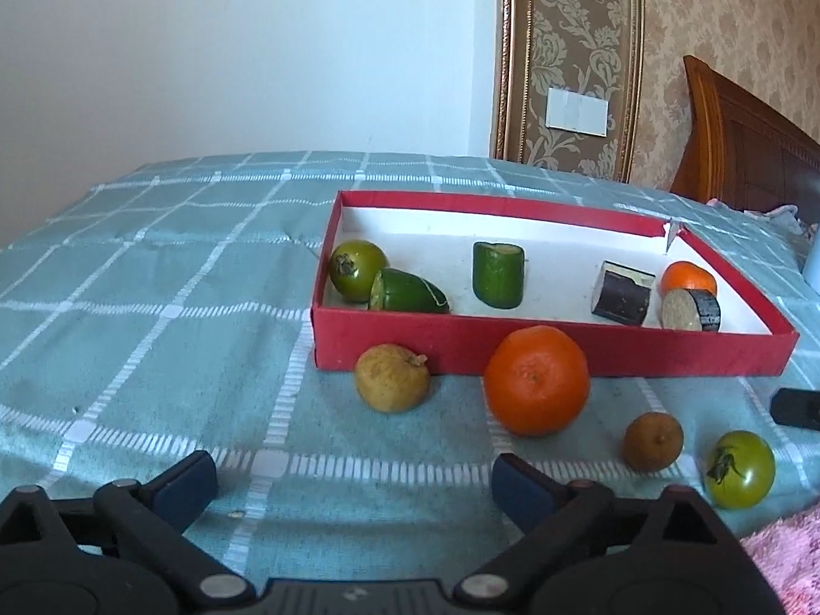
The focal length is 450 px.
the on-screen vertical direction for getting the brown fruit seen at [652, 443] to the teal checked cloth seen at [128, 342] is up
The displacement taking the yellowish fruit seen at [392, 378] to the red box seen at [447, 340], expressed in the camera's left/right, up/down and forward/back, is 1 inch to the right, 1 inch up and 1 inch forward.
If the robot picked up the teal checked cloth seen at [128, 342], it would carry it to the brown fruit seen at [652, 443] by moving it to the right in the frame.
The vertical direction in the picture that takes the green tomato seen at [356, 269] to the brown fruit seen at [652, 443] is down.
